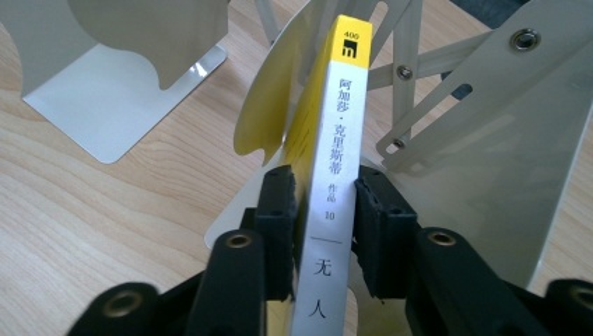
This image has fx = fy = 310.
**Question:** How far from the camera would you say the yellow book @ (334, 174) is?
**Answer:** ~8.6 cm

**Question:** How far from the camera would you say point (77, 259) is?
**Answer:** ~20.2 cm

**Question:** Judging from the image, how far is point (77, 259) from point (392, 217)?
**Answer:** ~22.0 cm

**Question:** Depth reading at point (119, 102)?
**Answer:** ~23.8 cm

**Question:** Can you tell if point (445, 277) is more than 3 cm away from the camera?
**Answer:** yes

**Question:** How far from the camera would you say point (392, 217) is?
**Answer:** ~6.9 cm

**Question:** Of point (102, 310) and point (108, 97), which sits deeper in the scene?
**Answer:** point (108, 97)

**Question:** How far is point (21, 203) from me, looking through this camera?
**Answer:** ~20.7 cm

